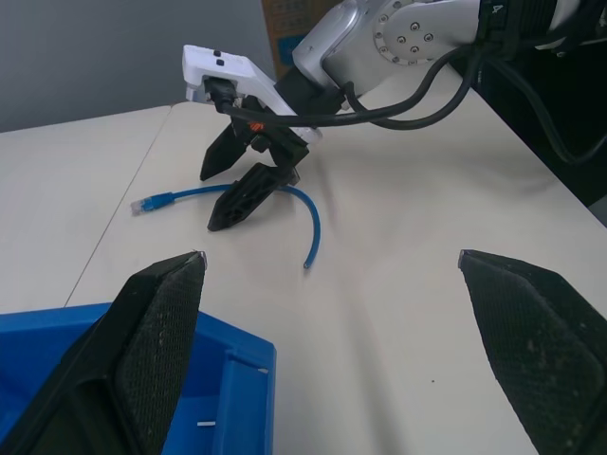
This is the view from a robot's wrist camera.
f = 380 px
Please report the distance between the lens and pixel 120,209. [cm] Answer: 36.3 centimeters
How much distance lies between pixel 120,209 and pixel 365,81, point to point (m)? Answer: 0.257 meters
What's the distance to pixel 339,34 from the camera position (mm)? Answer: 263 millimeters
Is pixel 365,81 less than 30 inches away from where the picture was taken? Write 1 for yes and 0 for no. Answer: 1
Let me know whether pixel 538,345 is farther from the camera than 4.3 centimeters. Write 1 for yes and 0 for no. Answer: 1
